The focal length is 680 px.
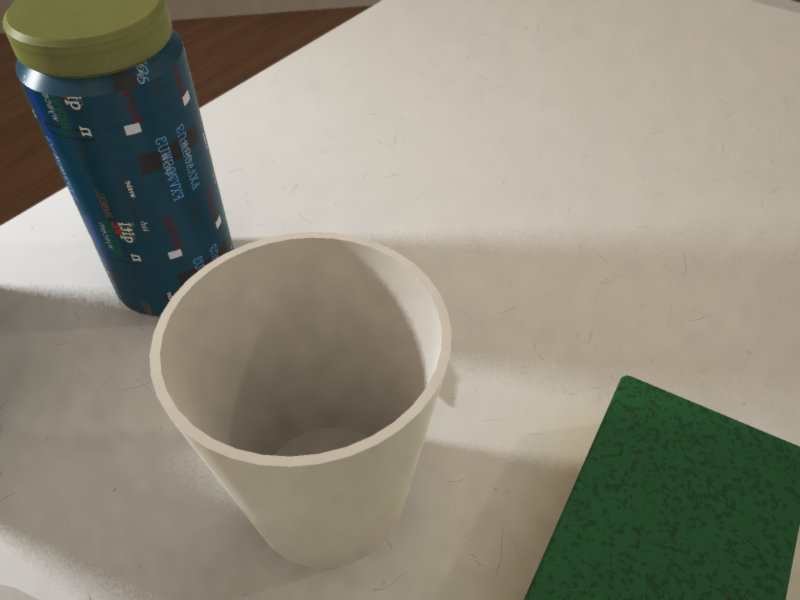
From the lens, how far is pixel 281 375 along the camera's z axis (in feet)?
0.898

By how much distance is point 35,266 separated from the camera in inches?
14.82

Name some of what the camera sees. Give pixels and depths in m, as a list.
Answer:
- jar [124, 137]: 0.267 m

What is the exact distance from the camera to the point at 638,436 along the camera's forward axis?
0.262m

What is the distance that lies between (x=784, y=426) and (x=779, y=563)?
97 millimetres

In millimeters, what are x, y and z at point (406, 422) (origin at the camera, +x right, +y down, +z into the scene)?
(2, 34, 186)

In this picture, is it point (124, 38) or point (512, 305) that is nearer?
point (124, 38)

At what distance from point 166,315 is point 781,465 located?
0.226m

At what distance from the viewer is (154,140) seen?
0.902ft

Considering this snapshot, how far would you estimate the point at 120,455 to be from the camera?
29.8 cm

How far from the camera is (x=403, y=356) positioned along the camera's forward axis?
25.0cm

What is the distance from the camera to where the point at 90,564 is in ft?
0.872

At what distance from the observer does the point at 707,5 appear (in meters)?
0.594

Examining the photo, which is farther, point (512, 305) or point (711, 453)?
point (512, 305)

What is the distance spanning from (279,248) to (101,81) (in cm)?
9.5

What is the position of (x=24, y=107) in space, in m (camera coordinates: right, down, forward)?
(-1.163, -0.596, 2.104)

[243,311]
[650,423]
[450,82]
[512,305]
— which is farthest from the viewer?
[450,82]

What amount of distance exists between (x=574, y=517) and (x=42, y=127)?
25.5 cm
